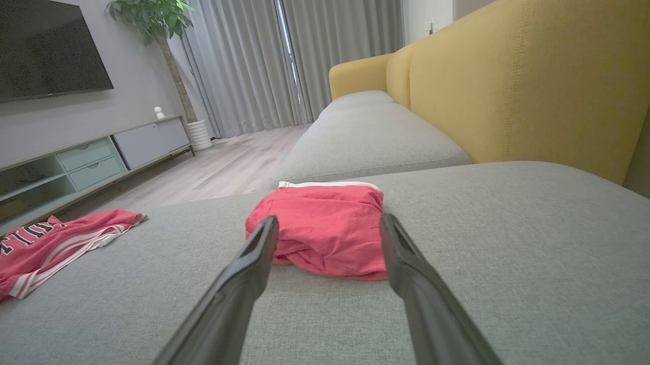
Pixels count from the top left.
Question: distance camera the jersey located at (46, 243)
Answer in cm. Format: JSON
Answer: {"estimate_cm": 38.4}

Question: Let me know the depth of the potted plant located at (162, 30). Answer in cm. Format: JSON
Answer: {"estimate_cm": 277.9}

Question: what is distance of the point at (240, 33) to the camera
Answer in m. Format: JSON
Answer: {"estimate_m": 3.340}

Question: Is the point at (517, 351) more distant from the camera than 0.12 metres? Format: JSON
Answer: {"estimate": true}

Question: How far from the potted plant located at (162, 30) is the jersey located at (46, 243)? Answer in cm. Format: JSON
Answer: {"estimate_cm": 345.6}

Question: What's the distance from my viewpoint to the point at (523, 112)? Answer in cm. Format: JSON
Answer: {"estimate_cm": 51.0}

